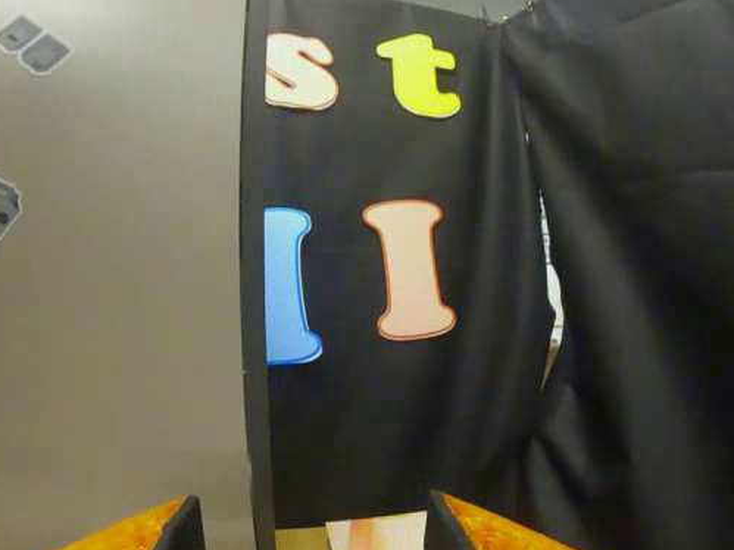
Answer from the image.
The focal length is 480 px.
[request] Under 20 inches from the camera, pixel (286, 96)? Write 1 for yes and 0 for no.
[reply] 0
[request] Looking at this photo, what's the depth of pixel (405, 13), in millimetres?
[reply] The distance from the camera to pixel (405, 13) is 1046 millimetres.
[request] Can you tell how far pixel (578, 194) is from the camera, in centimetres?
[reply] Pixel (578, 194) sits 93.9 centimetres from the camera.
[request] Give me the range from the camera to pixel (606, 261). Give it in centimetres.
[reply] Measured from the camera, pixel (606, 261) is 86.8 centimetres away.
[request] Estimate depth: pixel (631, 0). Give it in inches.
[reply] The camera sees pixel (631, 0) at a depth of 26.2 inches.
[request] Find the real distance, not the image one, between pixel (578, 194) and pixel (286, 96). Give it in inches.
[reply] From pixel (578, 194) to pixel (286, 96) it is 25.9 inches.
